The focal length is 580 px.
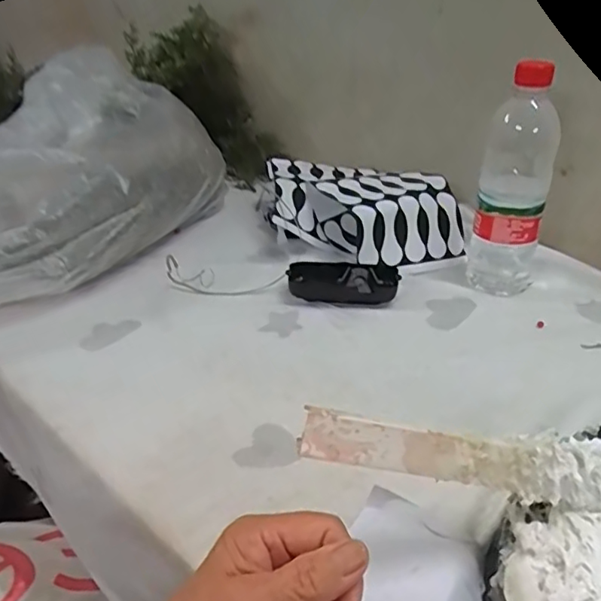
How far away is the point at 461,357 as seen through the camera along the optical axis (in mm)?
505

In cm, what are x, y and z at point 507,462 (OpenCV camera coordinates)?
(10.8, 8.5, 30.2)

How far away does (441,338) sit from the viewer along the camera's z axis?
1.745ft

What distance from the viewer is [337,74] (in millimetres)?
877

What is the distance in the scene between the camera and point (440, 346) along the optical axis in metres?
0.519

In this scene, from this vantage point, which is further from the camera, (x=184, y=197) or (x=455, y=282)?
(x=184, y=197)

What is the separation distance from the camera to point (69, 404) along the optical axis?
45.7cm

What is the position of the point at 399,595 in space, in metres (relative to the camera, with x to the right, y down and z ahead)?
(0.055, 0.162, 0.318)

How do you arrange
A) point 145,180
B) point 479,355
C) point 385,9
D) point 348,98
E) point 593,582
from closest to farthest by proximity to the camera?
point 593,582
point 479,355
point 145,180
point 385,9
point 348,98

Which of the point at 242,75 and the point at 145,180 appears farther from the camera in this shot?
the point at 242,75

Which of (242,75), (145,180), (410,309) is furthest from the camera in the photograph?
(242,75)

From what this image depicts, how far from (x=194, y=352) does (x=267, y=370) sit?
0.068m

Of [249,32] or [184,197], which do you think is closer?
[184,197]

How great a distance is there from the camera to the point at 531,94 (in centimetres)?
52.3

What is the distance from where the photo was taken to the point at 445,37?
680 mm

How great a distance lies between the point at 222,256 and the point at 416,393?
0.293 meters

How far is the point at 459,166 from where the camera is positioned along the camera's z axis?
0.722 m

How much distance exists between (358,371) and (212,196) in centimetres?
37.0

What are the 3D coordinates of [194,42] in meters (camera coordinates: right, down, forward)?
(-0.171, -0.416, 0.932)

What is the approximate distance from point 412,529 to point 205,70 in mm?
872

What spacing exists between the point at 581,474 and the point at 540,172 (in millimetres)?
330

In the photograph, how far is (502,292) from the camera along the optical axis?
1.962 feet

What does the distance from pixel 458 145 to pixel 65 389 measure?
530 millimetres
